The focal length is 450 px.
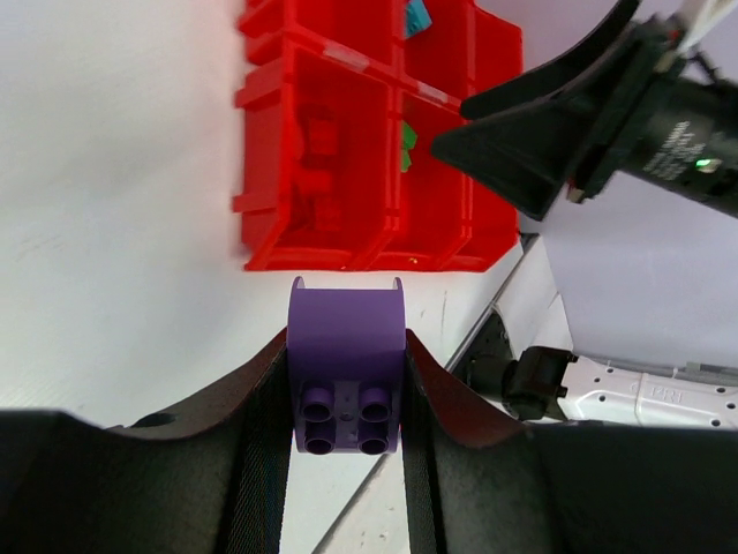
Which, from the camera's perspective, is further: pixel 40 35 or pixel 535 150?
pixel 40 35

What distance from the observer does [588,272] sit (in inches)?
30.65

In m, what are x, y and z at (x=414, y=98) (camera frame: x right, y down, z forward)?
(0.046, -0.175, 0.436)

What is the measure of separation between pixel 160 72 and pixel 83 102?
0.205ft

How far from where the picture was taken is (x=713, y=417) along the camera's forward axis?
43.3 centimetres

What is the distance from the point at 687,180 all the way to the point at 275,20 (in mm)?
298

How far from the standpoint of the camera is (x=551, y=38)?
57.0 centimetres

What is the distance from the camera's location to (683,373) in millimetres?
778

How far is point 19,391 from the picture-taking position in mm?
289

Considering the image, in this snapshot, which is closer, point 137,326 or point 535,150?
point 535,150

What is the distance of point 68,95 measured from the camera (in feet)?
0.98

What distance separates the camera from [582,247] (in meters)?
0.75

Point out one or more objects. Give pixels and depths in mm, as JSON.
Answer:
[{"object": "purple brick", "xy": [346, 371], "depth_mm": 125}]

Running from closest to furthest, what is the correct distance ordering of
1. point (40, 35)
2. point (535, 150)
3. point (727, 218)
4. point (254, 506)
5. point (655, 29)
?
point (254, 506)
point (655, 29)
point (535, 150)
point (40, 35)
point (727, 218)

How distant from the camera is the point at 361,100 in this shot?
1.388ft

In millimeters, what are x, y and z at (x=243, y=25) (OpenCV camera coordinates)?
(-102, -210, 370)

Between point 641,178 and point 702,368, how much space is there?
0.69 metres
